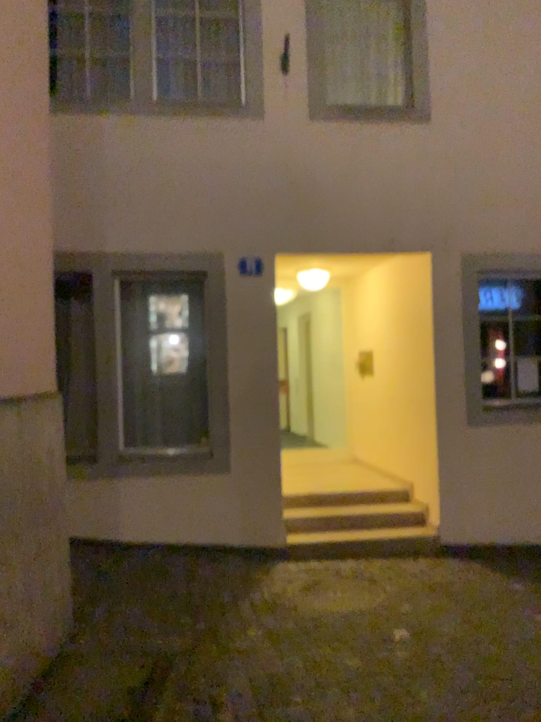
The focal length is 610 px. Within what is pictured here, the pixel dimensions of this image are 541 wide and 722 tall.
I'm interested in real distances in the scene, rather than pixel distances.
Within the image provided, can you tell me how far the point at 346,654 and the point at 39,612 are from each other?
165cm

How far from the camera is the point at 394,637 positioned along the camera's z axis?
354cm

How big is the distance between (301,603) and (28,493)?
6.69 ft

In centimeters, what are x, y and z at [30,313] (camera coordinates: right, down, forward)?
(-123, -21, 314)

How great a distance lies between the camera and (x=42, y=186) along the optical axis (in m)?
3.21

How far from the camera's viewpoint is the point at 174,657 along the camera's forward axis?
10.8ft

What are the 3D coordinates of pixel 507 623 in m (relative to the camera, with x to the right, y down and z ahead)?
(1.49, 1.69, 3.81)

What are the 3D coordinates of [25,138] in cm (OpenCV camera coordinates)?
(-124, -110, 309)

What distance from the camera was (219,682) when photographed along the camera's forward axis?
3023 mm

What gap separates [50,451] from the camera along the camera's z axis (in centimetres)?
333

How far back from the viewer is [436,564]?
499cm

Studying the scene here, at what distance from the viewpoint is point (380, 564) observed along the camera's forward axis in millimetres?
4973

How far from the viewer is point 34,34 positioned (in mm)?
3299

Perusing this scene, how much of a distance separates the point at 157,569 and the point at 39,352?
228 centimetres

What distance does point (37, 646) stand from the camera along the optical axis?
3.05m
